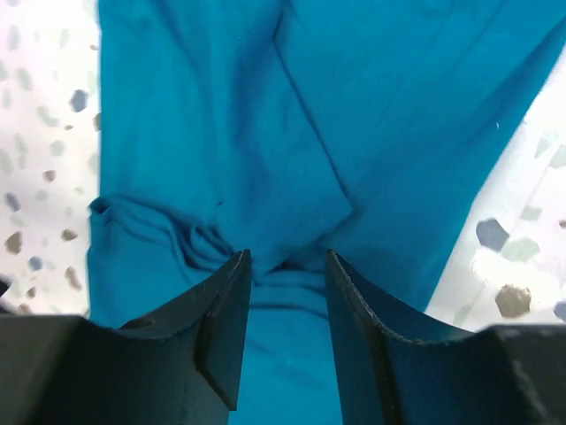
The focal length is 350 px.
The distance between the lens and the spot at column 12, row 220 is 273 millimetres.
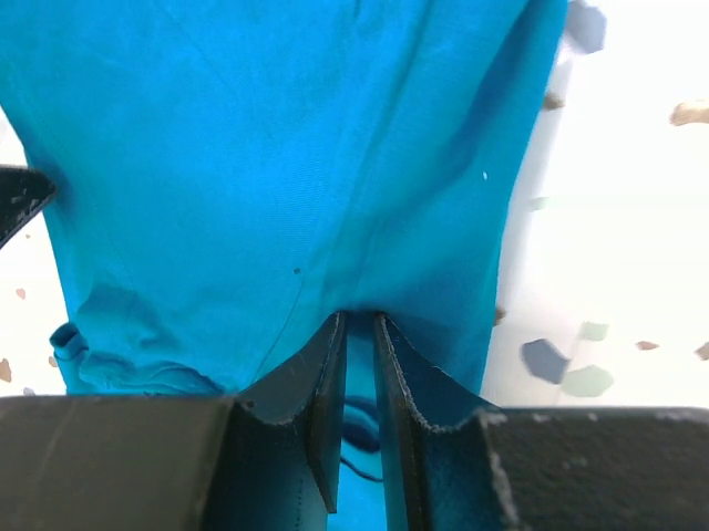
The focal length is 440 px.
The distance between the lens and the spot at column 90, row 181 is 180 millimetres.
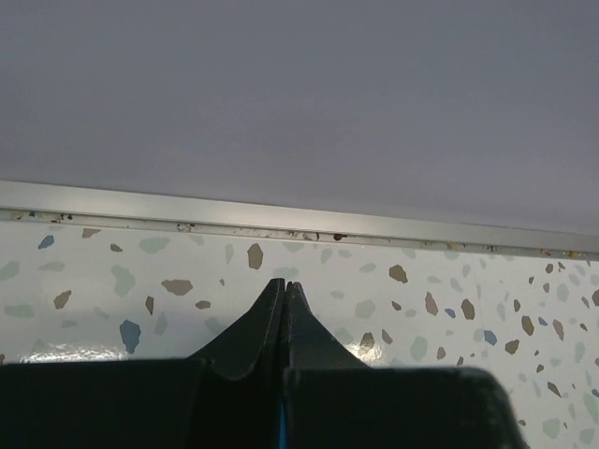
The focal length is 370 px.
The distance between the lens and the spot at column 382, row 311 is 307 millimetres.
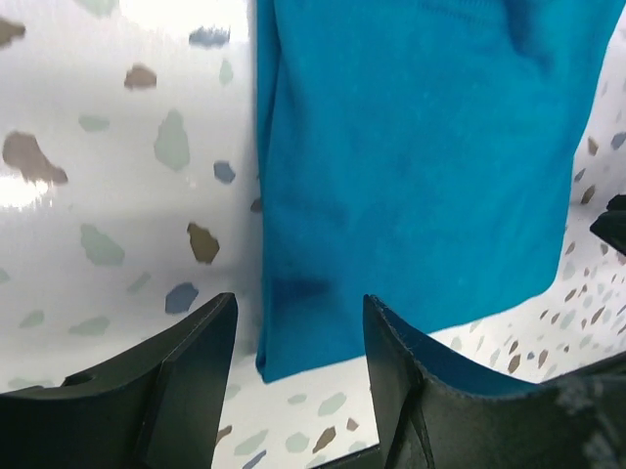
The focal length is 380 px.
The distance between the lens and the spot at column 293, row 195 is 154 millimetres.
